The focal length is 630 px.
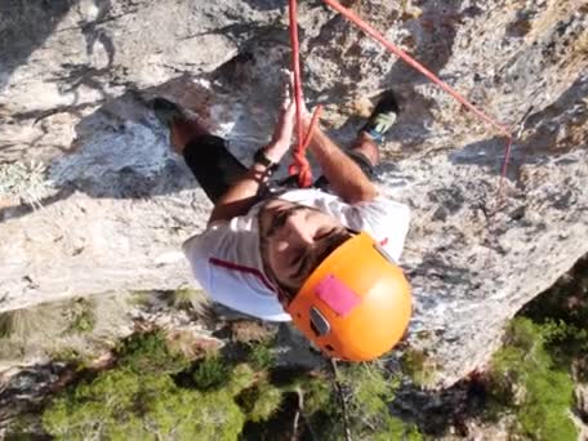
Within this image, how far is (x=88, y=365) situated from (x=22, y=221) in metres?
3.03

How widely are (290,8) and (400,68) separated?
35.5 inches

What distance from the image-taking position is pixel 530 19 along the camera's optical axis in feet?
7.72

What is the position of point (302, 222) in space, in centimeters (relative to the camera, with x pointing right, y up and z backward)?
(3, -1, -234)

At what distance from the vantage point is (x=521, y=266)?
519 cm

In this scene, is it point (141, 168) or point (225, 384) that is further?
point (225, 384)

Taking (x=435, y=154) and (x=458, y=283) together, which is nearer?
(x=435, y=154)

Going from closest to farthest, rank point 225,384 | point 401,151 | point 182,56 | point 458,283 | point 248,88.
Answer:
point 182,56
point 248,88
point 401,151
point 458,283
point 225,384

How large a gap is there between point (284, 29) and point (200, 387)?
495cm

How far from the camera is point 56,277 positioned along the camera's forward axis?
4247 mm

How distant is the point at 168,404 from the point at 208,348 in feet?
2.52

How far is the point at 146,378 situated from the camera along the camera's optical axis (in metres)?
6.07

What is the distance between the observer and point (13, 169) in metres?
2.94

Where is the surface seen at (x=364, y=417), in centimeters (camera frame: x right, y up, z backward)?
(78, -218, -705)

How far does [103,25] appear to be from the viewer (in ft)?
6.48

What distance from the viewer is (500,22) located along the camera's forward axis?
236 centimetres

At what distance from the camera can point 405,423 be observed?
7590mm

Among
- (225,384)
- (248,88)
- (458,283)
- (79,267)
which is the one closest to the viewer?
(248,88)

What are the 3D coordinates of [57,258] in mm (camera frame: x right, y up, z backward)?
(-1478, -238, -3924)

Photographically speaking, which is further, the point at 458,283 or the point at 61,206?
the point at 458,283

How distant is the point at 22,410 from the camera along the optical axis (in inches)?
243

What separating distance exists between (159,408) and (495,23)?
4.77 metres

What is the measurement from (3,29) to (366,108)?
1597 mm
